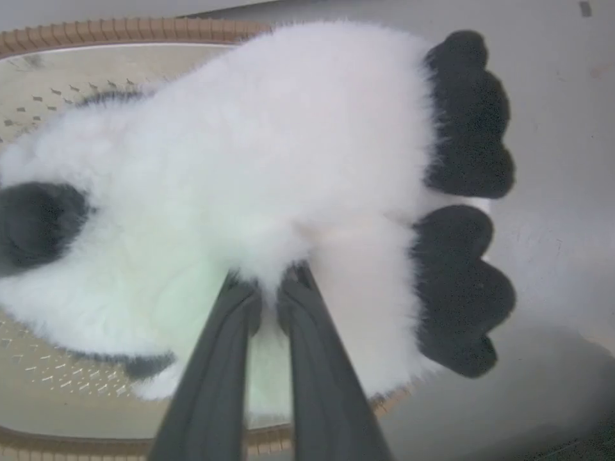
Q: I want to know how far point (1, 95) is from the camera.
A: 6.9 inches
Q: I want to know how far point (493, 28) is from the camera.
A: 14.6 inches
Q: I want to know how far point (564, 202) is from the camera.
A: 15.6 inches
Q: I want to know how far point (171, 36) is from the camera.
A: 7.0 inches
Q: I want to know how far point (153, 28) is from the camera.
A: 6.7 inches
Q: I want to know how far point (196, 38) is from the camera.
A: 7.1 inches
